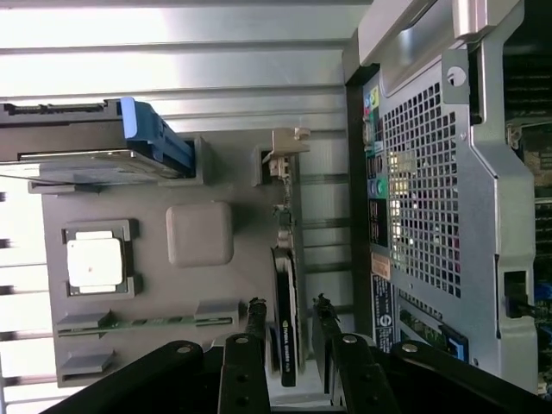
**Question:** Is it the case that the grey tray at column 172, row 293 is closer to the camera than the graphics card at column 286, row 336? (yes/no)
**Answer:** no

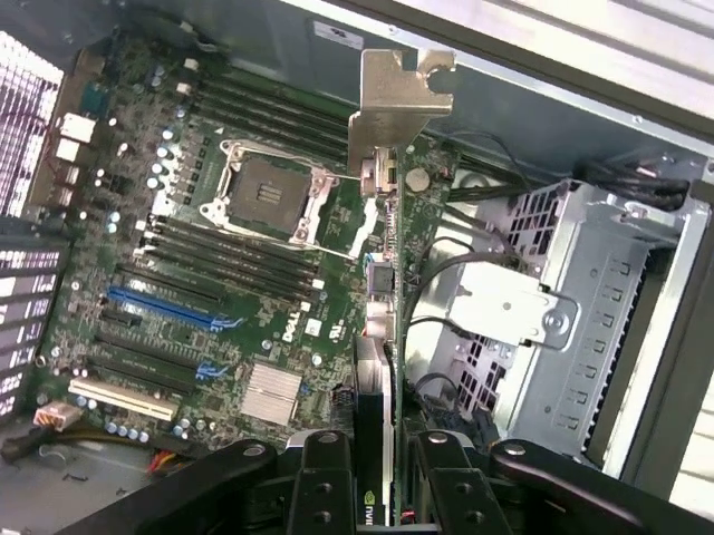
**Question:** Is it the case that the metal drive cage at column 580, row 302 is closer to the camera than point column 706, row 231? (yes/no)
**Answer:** no

